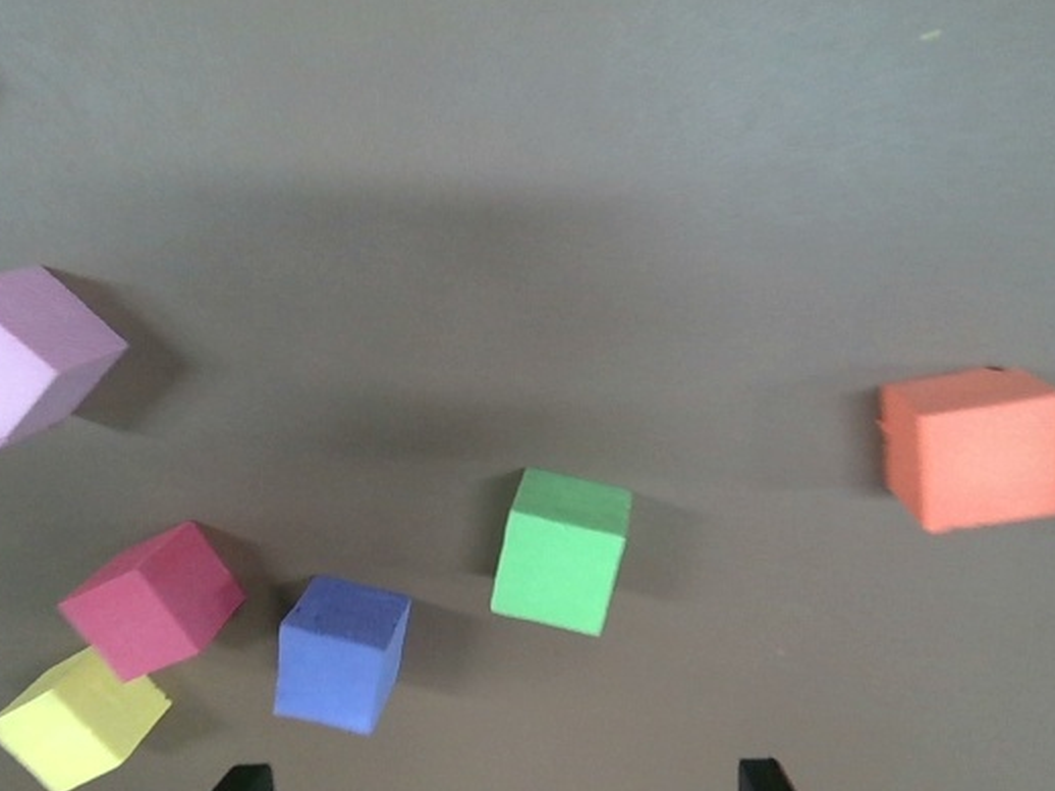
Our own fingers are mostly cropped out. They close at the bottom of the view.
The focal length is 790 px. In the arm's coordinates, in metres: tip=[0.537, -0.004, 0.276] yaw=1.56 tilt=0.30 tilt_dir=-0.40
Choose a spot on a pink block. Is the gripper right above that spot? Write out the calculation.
Pink block: at (11, 349)
Spot straight below the gripper: (593, 396)
Offset right in the image ≈ -0.278 m
Offset up in the image ≈ 0.038 m
Image right, in the arm's axes = (cos(yaw), sin(yaw)) = (cos(1.56), sin(1.56)) = (0.011, 1.000)
Image up, in the arm's axes = (-sin(yaw), cos(yaw)) = (-1.000, 0.011)
Move = offset right × image right + offset up × image up = -0.278 × (0.011, 1.000) + 0.038 × (-1.000, 0.011) = (-0.041, -0.278) m
New position = tip + move = (0.537, -0.004) + (-0.041, -0.278) = (0.496, -0.282) m
Distance to move = √((-0.041)² + (-0.278)²) = 0.281 m
Lined up (within 0.02 m)? 0.281 ≥ 0.02, so no
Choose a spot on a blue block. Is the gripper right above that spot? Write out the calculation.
Blue block: at (345, 633)
Spot straight below the gripper: (593, 396)
Offset right in the image ≈ -0.135 m
Offset up in the image ≈ -0.124 m
Image right, in the arm's axes = (cos(yaw), sin(yaw)) = (cos(1.56), sin(1.56)) = (0.011, 1.000)
Image up, in the arm's axes = (-sin(yaw), cos(yaw)) = (-1.000, 0.011)
Move = offset right × image right + offset up × image up = -0.135 × (0.011, 1.000) + (-0.124) × (-1.000, 0.011) = (0.123, -0.136) m
New position = tip + move = (0.537, -0.004) + (0.123, -0.136) = (0.660, -0.140) m
Distance to move = √(0.123² + (-0.136)²) = 0.183 m
Lined up (within 0.02 m)? 0.183 ≥ 0.02, so no
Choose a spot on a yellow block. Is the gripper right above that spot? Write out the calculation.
Yellow block: at (74, 726)
Spot straight below the gripper: (593, 396)
Offset right in the image ≈ -0.308 m
Offset up in the image ≈ -0.192 m
Image right, in the arm's axes = (cos(yaw), sin(yaw)) = (cos(1.56), sin(1.56)) = (0.011, 1.000)
Image up, in the arm's axes = (-sin(yaw), cos(yaw)) = (-1.000, 0.011)
Move = offset right × image right + offset up × image up = -0.308 × (0.011, 1.000) + (-0.192) × (-1.000, 0.011) = (0.189, -0.310) m
New position = tip + move = (0.537, -0.004) + (0.189, -0.310) = (0.726, -0.314) m
Distance to move = √(0.189² + (-0.310)²) = 0.363 m
Lined up (within 0.02 m)? 0.363 ≥ 0.02, so no
